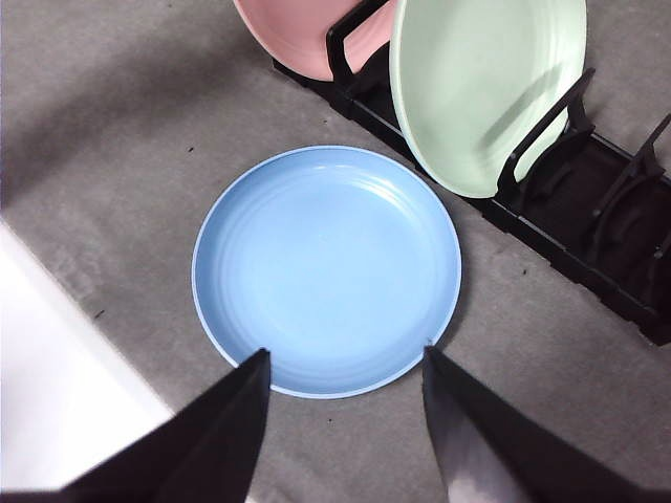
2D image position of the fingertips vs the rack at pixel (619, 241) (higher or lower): Lower
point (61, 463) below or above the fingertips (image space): Below
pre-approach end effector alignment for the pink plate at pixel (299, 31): Left by 3.8 cm; up by 9.9 cm
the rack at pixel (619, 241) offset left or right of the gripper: Right by 20.9 cm
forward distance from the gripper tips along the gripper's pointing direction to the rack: 23.4 cm
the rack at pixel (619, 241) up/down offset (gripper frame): Down by 5.3 cm
